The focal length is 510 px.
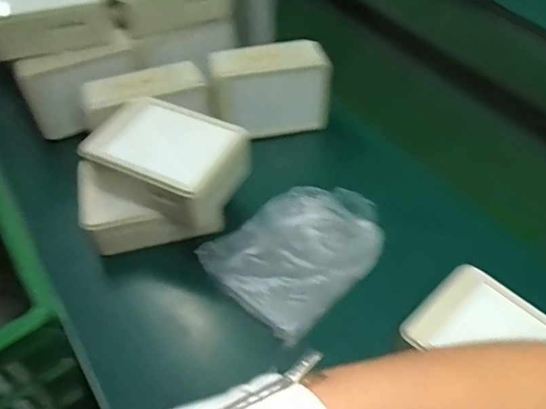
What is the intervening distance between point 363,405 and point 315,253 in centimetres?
29.9

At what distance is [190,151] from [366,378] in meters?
0.368

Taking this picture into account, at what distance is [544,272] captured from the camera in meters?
0.806

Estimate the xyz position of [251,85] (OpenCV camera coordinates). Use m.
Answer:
(-0.025, -0.138, 0.586)

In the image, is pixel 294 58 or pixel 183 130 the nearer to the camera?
pixel 183 130

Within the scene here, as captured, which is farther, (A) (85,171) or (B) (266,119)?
(B) (266,119)

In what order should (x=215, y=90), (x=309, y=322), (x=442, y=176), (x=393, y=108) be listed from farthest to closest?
(x=442, y=176), (x=393, y=108), (x=215, y=90), (x=309, y=322)

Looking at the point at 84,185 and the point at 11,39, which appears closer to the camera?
the point at 84,185

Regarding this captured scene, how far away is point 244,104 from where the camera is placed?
601 millimetres

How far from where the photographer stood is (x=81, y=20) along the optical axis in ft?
2.059

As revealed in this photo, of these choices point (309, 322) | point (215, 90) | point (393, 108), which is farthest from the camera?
point (393, 108)

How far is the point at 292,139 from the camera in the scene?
2.143 ft

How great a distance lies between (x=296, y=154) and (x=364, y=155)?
10.9cm

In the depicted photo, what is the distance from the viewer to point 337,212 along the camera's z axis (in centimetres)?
56.4

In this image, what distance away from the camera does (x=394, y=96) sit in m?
0.683

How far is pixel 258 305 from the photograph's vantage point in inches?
19.59

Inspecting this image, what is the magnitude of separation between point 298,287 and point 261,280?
0.040m

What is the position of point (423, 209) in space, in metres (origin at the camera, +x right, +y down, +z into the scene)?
(0.230, 0.008, 0.773)

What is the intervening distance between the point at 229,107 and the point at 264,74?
57 mm

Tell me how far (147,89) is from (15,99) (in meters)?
0.225

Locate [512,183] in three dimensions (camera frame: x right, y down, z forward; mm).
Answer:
(372, -33, 785)

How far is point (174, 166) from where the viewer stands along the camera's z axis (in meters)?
0.563

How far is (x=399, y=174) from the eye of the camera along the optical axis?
2.426 feet
